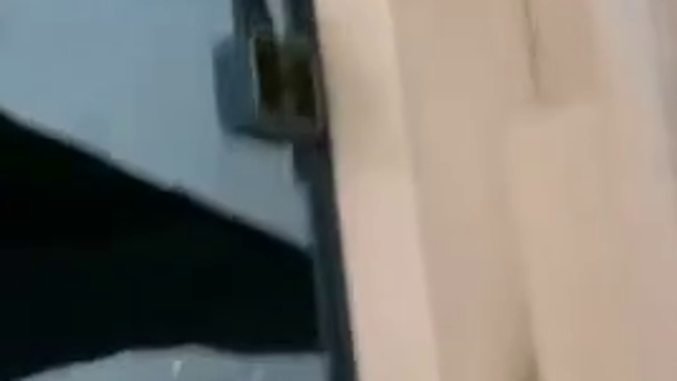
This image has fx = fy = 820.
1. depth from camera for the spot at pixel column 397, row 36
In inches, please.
The depth is 15.6 inches.
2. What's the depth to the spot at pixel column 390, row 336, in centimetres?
Roughly 37.9 centimetres from the viewpoint.
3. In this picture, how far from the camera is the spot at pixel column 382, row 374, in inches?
The camera is 15.0 inches from the spot at pixel column 382, row 374.
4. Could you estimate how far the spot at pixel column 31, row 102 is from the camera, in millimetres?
Depth: 2116 millimetres.
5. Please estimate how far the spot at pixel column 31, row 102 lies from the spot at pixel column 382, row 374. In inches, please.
I get 75.8 inches.
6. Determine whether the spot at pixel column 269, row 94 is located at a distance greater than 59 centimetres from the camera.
No
